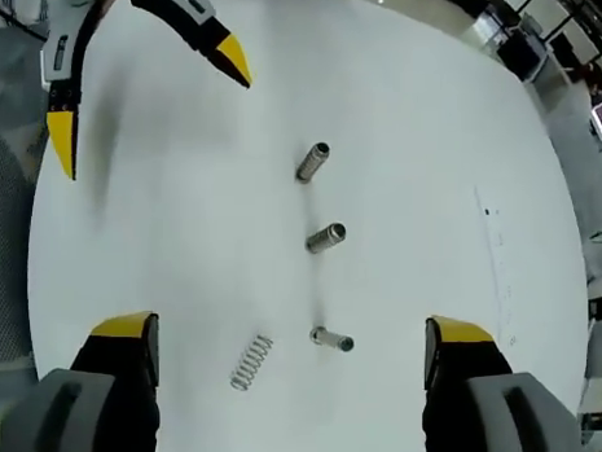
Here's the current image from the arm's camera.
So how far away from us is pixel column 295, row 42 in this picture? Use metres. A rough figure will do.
0.33
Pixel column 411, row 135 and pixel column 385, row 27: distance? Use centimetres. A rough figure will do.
27
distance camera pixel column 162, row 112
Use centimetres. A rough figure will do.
24
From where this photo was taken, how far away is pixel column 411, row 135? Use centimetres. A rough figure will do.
34
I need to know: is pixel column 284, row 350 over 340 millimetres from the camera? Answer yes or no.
no
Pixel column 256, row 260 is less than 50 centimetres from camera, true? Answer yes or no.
yes
